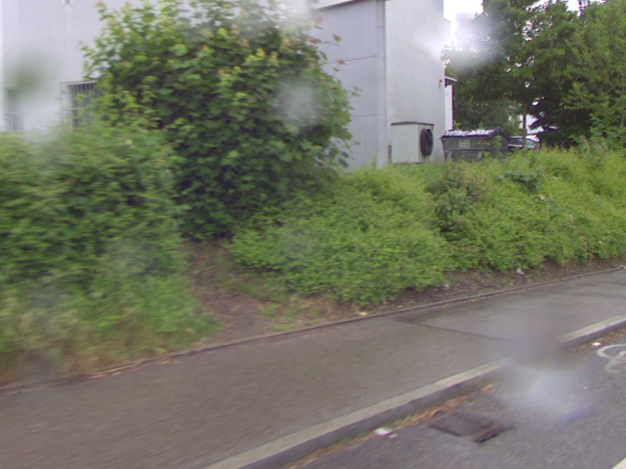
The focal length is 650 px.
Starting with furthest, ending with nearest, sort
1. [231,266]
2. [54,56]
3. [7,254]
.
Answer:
[54,56] → [231,266] → [7,254]

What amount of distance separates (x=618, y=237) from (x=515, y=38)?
11.4 m

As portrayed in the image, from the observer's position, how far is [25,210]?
15.8ft

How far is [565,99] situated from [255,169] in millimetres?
20454

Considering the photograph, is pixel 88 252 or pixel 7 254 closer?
pixel 7 254

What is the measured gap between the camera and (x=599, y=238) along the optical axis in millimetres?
12955

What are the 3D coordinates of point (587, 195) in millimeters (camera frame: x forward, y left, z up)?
(14360, -5458, 809)

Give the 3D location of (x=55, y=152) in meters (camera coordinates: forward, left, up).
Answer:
(5.30, 2.23, 0.68)

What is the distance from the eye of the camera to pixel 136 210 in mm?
6011

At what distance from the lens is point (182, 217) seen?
7.89 meters

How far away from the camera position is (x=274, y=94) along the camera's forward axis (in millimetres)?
8094

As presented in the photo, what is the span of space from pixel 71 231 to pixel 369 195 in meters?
4.67

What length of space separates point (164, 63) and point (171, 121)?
731mm

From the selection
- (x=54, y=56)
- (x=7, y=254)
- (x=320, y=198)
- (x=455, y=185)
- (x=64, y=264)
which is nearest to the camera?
(x=7, y=254)

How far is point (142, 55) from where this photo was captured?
8.13 m

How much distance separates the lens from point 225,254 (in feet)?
25.3

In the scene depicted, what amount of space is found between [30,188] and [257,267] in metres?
3.32

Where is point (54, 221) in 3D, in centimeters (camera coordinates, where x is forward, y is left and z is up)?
(518, 218, 9)

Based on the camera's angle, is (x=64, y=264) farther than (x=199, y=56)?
No

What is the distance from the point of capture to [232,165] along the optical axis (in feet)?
25.5

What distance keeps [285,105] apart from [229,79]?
792 mm

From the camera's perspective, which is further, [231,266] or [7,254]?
[231,266]

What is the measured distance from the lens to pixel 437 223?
10510 mm
